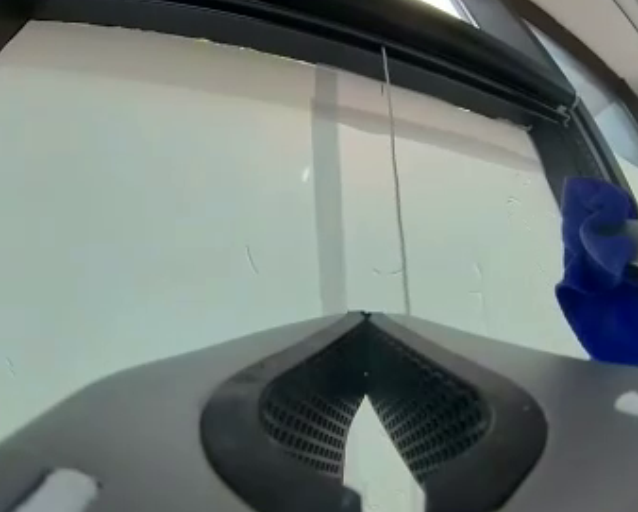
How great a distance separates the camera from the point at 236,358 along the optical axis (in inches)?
3.39

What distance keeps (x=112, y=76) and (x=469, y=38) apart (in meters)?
0.41

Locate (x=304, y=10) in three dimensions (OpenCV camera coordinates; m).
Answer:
(-0.021, -0.236, 0.212)

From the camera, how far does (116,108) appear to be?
0.21 meters

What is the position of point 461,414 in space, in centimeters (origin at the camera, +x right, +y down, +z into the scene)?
(3.6, 4.4, 6.9)

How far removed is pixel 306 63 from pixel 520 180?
35.3cm

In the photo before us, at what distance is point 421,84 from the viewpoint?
320 mm

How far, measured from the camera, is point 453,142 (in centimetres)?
33.0

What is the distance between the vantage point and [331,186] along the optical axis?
0.26 meters

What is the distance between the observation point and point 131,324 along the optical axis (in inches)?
7.33

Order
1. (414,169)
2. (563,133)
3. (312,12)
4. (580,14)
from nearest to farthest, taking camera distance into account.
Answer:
(312,12) → (414,169) → (563,133) → (580,14)

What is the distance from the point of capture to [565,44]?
0.83 m

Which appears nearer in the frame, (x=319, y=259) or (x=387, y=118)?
(x=319, y=259)

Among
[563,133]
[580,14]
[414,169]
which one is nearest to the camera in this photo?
[414,169]

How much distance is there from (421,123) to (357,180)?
0.474 feet

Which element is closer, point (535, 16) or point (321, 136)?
point (321, 136)

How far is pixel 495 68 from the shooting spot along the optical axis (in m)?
0.28

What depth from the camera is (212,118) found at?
0.24m

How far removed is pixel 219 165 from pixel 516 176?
0.40m

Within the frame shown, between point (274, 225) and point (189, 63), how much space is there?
0.667 feet

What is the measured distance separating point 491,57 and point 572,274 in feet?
1.01

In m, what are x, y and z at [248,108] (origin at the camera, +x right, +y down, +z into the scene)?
(-0.074, -0.142, 0.254)

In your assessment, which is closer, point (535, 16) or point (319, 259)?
point (319, 259)
